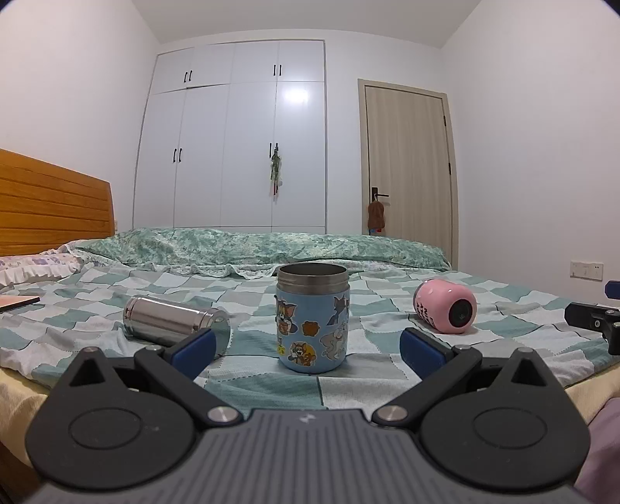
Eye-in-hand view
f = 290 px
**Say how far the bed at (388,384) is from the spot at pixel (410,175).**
~94.9 in

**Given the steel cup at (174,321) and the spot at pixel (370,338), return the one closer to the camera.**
The closer one is the steel cup at (174,321).

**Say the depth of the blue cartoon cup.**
I'd estimate 11.0 in.

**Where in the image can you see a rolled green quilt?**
(263,248)

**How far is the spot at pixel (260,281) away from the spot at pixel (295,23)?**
About 103.9 in apart.

